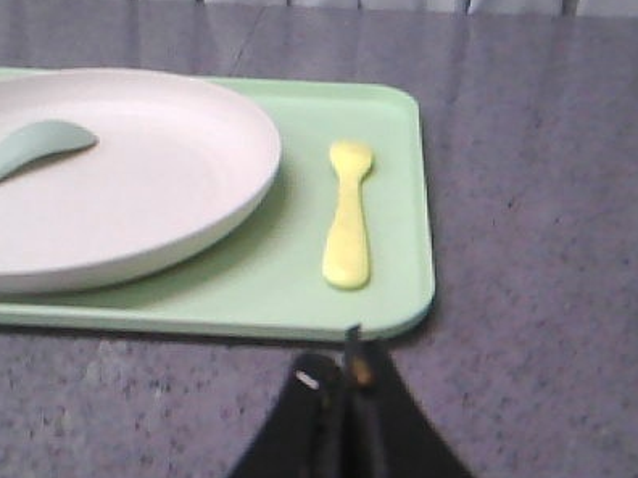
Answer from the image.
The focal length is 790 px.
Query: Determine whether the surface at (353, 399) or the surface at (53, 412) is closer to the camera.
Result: the surface at (353, 399)
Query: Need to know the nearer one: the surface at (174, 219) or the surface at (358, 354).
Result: the surface at (358, 354)
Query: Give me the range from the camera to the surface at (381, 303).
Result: 35.5 cm
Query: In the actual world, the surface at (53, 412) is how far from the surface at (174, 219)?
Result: 12.9 cm
